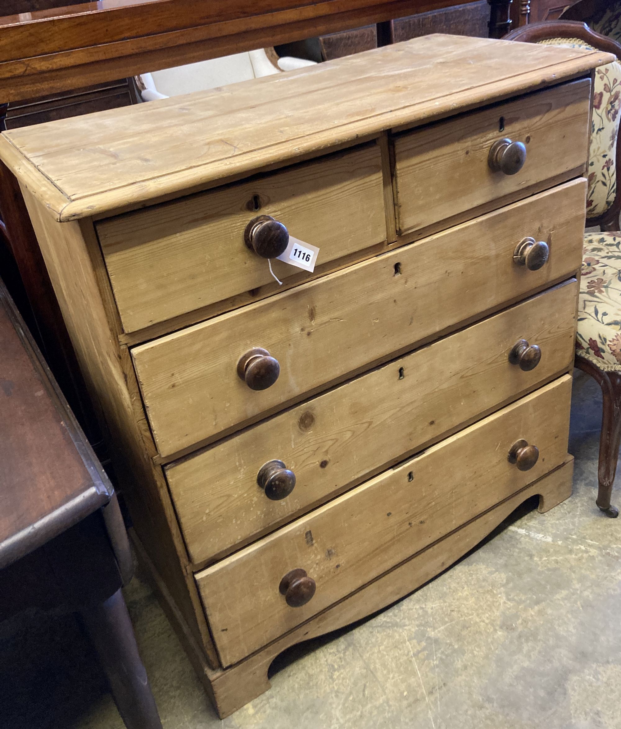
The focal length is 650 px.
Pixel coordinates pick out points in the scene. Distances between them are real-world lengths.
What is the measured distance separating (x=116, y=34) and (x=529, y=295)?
0.88 meters

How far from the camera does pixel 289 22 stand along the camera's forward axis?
1311 millimetres

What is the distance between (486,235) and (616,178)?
28.0 inches

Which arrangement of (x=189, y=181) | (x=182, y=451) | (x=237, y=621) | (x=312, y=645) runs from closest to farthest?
(x=189, y=181), (x=182, y=451), (x=237, y=621), (x=312, y=645)

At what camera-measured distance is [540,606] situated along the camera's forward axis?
131cm

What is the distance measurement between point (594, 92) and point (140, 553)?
4.91ft

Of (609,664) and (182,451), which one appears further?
(609,664)

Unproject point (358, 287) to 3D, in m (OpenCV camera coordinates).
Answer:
(0.07, -0.12, 0.98)

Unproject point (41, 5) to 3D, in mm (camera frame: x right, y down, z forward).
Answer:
(-494, -659, 1198)

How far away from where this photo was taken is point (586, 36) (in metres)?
1.53

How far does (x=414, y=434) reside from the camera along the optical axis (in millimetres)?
1183

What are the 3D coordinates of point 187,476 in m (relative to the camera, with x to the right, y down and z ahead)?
(-0.18, 0.16, 0.95)

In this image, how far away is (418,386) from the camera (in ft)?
3.75

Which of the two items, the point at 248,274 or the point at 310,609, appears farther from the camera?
the point at 310,609

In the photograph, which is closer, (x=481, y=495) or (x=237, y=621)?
(x=237, y=621)

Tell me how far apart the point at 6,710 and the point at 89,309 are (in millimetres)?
862

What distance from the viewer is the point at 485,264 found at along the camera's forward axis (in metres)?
1.11

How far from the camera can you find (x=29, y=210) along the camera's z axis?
1.12 metres

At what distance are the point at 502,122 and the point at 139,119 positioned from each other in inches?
22.3

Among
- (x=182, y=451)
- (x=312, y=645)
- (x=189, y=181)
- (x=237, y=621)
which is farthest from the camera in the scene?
(x=312, y=645)

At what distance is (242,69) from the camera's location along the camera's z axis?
2385 mm

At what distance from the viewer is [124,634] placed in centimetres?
85

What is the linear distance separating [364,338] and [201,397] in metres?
0.28
